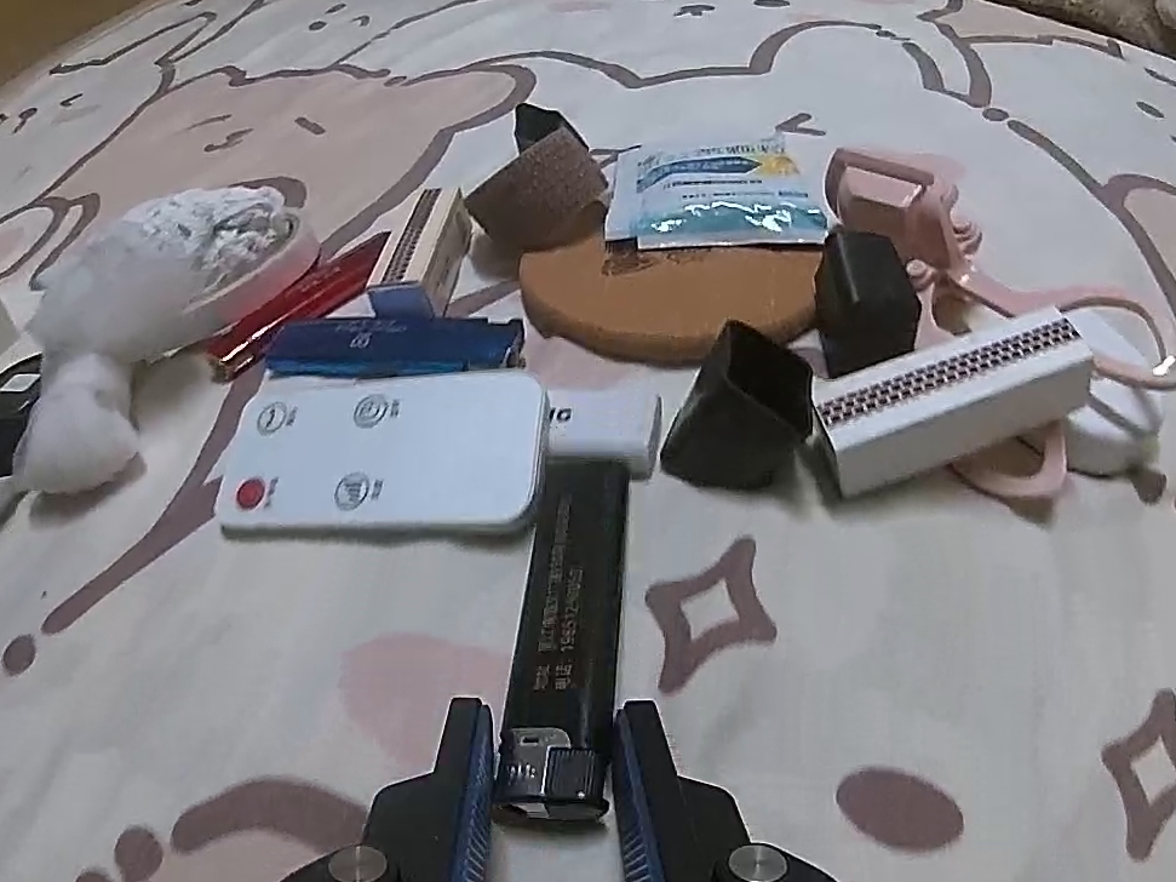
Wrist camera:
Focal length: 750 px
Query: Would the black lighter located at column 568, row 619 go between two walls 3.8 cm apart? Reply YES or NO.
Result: YES.
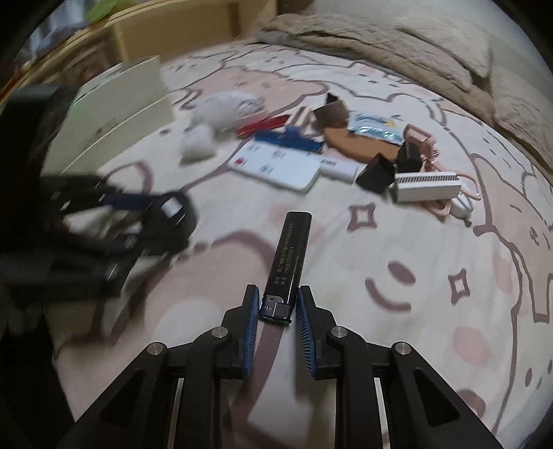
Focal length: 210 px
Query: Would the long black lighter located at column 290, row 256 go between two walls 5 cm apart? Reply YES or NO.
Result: YES.
